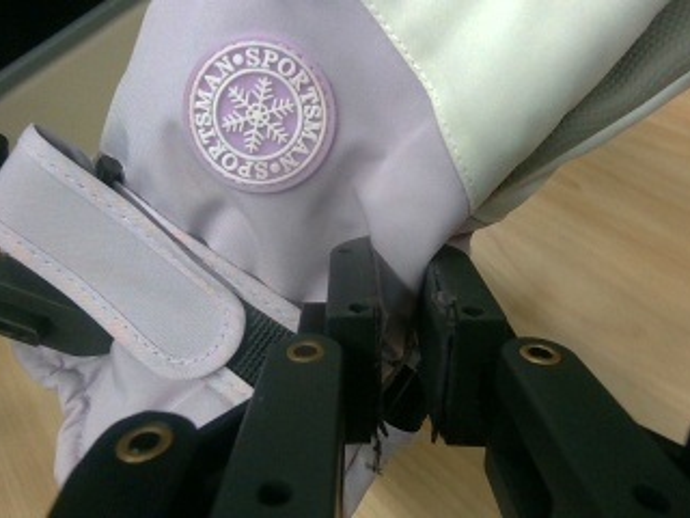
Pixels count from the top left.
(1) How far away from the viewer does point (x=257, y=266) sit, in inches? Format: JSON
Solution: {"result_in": 3.8}
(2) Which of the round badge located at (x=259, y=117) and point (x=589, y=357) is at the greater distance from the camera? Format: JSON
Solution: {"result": "point (x=589, y=357)"}
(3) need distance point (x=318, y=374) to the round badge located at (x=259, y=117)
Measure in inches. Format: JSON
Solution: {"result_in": 2.0}
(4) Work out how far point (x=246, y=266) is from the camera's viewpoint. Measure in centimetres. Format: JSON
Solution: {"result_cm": 9.8}
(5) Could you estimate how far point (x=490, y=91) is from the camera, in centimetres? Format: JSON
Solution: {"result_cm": 8.4}
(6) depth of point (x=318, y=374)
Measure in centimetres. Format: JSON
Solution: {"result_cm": 6.6}
